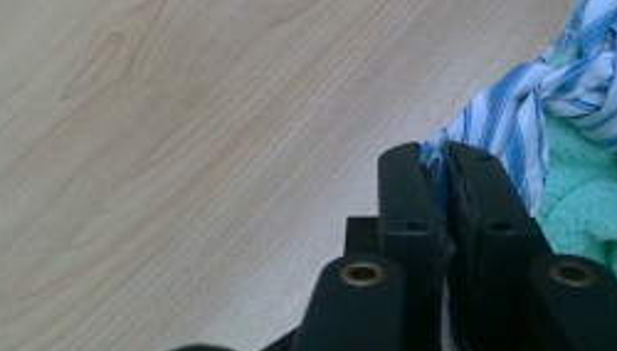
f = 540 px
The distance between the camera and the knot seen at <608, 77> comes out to 3.7 inches.
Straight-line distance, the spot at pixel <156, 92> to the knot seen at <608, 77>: 6.9 inches.
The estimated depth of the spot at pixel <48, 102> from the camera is 9.0 inches.
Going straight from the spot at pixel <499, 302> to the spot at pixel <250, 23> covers 7.2 inches.
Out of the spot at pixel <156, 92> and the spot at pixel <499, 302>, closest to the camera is the spot at pixel <499, 302>.
